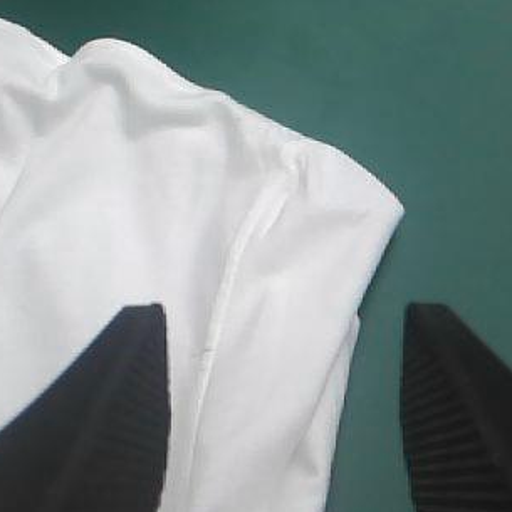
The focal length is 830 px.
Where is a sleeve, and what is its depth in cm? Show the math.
Location: (318, 227)
Endpoints: (212, 352), (344, 387)
Span in the image = sqrt((344 - 212)^2 + (387 - 352)^2) = 137 px
Real span ≈ 5.5 cm
Depth = focal length * real span / span in the image = 830 * 5.5 / 137 = 33.3 cm
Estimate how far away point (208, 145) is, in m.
0.38
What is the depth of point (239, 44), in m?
0.44
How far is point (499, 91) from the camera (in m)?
0.42
